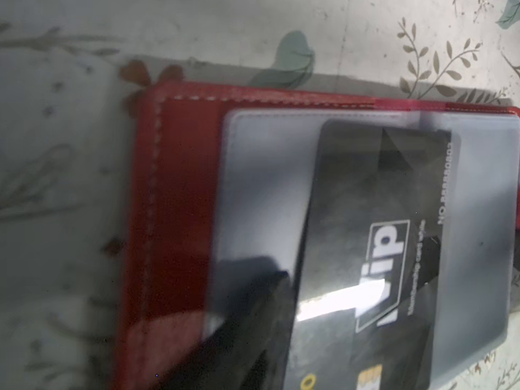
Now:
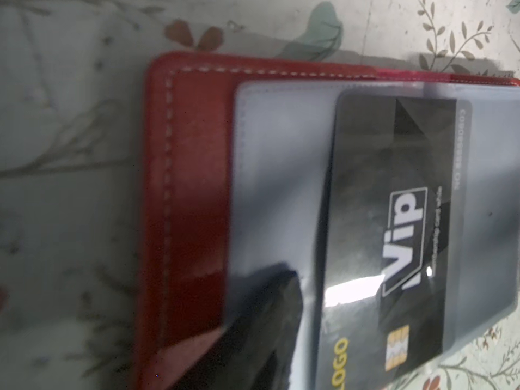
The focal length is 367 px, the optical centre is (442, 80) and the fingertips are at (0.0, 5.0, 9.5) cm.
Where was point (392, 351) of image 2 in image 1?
out of view
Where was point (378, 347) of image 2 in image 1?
[348, 386]
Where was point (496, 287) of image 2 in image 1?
[485, 318]
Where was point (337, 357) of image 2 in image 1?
out of view
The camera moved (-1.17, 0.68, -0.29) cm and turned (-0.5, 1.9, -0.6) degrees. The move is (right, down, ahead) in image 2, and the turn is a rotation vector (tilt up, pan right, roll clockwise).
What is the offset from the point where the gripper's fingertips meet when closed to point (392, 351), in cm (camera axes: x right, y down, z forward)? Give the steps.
In image 1: out of view, so can't triangulate
Estimated depth ~ 11.1 cm
Right of the camera ~ -1.5 cm
Down from the camera ~ 7.7 cm
Offset = (right, down, depth) - fingertips = (-1.5, 7.7, 11.1) - (0.0, 5.0, 9.5) = (-1.5, 2.7, 1.6) cm
Between the fingers? no
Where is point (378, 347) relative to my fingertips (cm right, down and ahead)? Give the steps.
In image 1: (348, 386)
Lens distortion: small
With the camera's turn undone = (348, 386) rotated by (0.5, -1.9, 0.6) degrees = (332, 382)
Disparity in x = 332 - 378 = -46 px
Pixels from centre = 332 - 442 = -110 px
Depth = (focal length * move right - pixels from centre * move ahead) / disparity = (367 * (-1.17) - (-110) * (-0.29)) / (-46) = (-429.39 - 31.9) / (-46) = -461.29 / (-46) = 10.0 cm
Right of the camera ~ -1.7 cm
Down from the camera ~ 6.8 cm
Offset = (right, down, depth) - fingertips = (-1.7, 6.8, 10.0) - (0.0, 5.0, 9.5) = (-1.7, 1.8, 0.5) cm
Between the fingers? maybe
